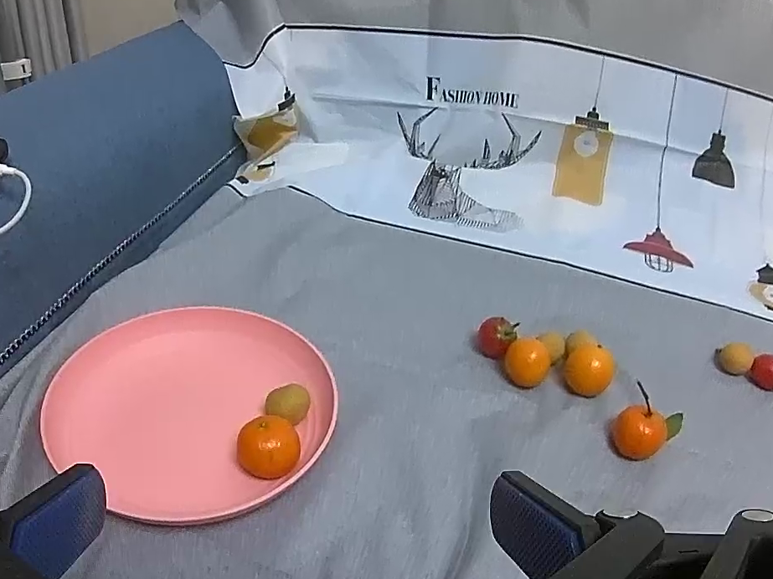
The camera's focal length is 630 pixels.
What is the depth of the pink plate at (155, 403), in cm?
41.8
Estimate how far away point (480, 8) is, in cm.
63.0
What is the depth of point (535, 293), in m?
0.535
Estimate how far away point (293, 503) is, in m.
0.369
